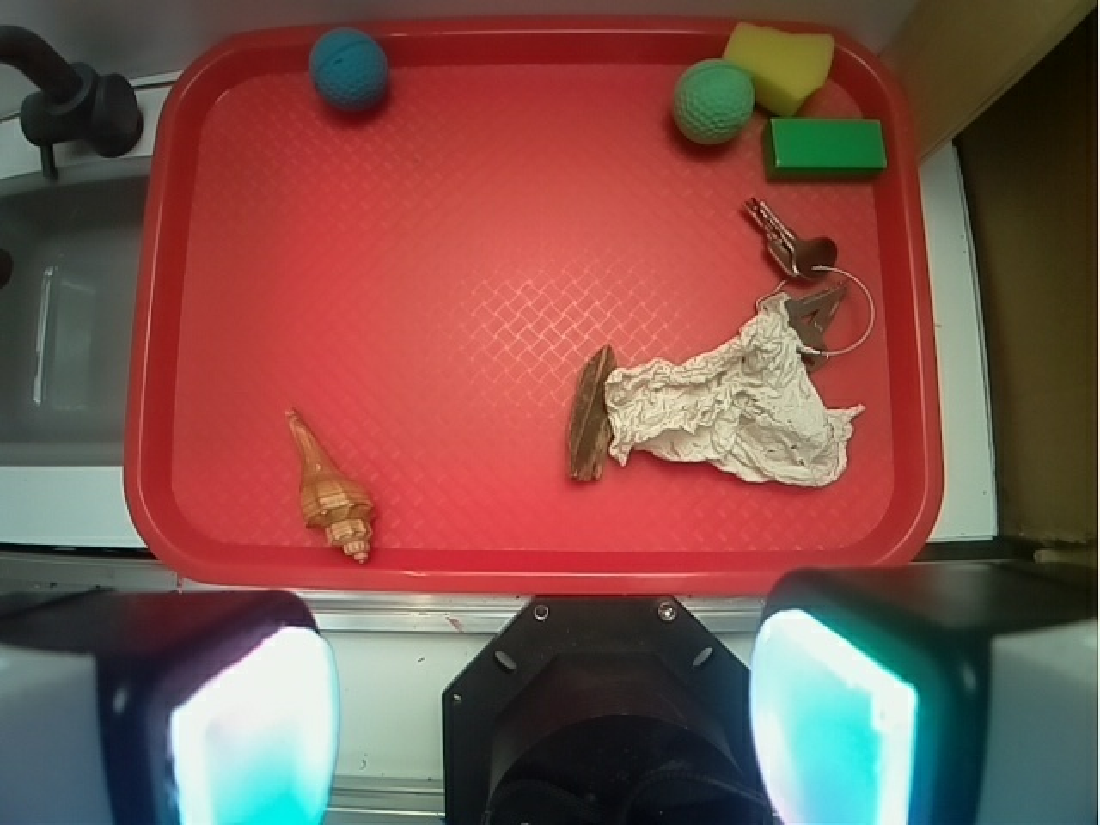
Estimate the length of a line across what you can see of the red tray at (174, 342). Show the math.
Physical size ≈ 41.7 cm
Edge pixels: (138, 302), (928, 309)
Size in pixels = √((928 − 138)² + (309 − 302)²) = 790 px
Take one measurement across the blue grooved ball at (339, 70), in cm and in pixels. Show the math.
Physical size ≈ 4.3 cm
Edge pixels: (310, 70), (389, 70)
Size in pixels = 389 − 310 = 79 px
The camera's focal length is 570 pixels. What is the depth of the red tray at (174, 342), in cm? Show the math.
Depth = focal length × physical size ÷ size in pixels = 570 × 41.7 ÷ 790 = 30.1 cm
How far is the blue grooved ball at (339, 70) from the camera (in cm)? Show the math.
Depth = focal length × physical size ÷ size in pixels = 570 × 4.3 ÷ 79 = 31.0 cm
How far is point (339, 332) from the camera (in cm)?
30.4
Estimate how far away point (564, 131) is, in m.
0.31
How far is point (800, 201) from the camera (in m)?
0.30
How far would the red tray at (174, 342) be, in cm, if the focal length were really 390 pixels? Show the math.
Depth = focal length × physical size ÷ size in pixels = 390 × 41.7 ÷ 790 = 20.6 cm
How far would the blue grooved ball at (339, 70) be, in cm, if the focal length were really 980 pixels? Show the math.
Depth = focal length × physical size ÷ size in pixels = 980 × 4.3 ÷ 79 = 53.3 cm
